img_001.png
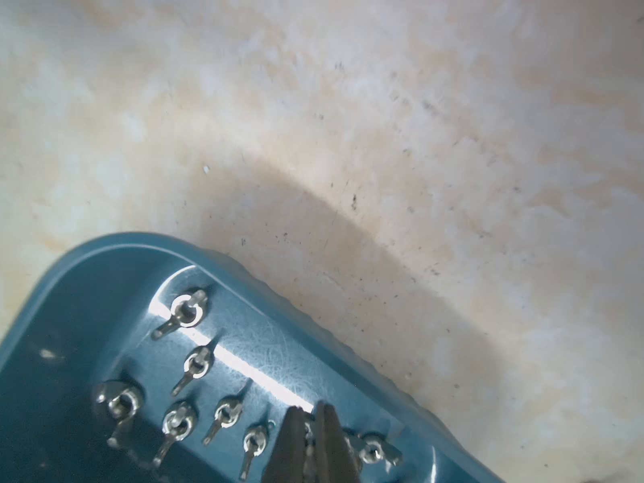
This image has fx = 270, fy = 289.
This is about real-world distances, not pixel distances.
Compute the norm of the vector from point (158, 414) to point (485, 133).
about 25.4 cm
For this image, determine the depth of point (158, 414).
about 16.6 cm
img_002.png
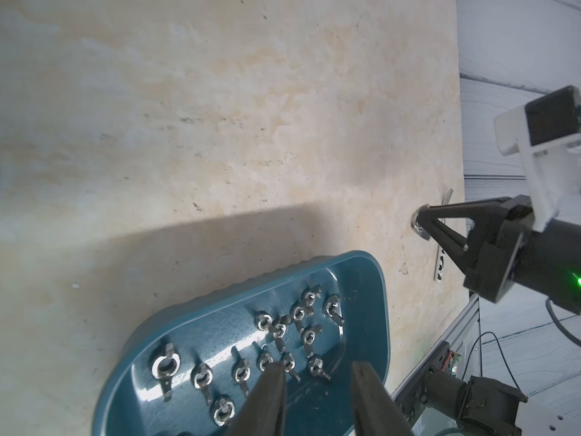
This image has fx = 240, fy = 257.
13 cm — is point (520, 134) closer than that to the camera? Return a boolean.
false
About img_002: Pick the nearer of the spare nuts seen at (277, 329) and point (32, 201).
point (32, 201)
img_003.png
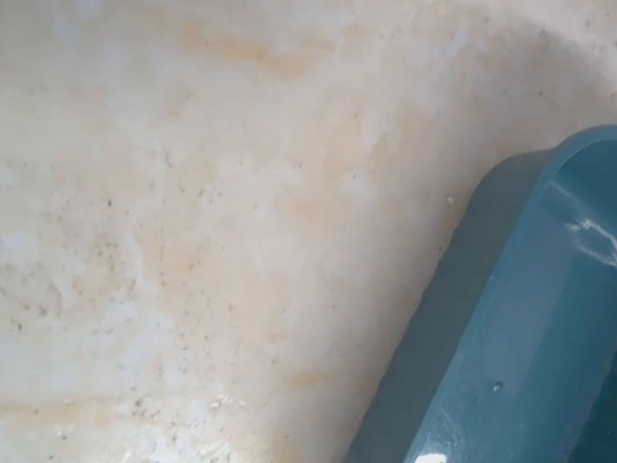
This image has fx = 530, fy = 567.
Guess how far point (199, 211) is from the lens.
about 22.3 cm
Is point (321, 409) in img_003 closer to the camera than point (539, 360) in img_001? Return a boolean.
false
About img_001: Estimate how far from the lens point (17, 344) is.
about 10.2 cm
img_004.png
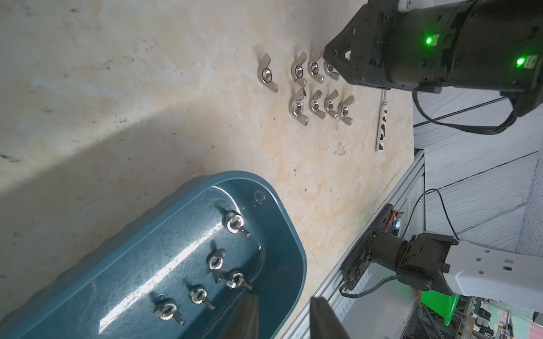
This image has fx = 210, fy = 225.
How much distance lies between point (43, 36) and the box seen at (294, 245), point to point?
about 22.6 cm
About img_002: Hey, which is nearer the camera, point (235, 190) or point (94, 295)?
point (94, 295)
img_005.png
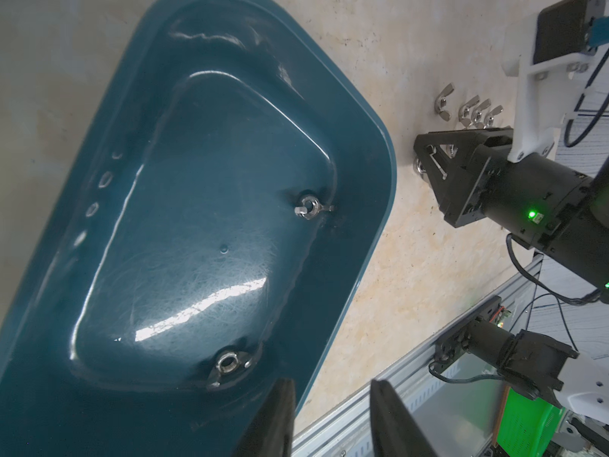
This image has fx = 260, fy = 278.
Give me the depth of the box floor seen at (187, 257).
about 18.7 cm
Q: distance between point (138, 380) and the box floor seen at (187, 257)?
about 9.0 cm
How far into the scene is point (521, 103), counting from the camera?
about 17.2 cm
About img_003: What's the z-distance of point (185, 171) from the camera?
about 22.0 cm
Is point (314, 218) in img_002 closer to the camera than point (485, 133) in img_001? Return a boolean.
false
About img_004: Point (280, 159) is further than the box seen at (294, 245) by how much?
about 5.5 cm
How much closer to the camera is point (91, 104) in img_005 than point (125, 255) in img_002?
3.2 cm
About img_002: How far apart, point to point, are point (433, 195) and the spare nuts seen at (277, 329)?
about 38.7 cm
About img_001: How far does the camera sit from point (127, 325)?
about 15.8 cm
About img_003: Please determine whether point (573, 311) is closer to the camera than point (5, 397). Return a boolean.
false
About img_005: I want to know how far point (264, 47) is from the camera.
about 14.2 cm
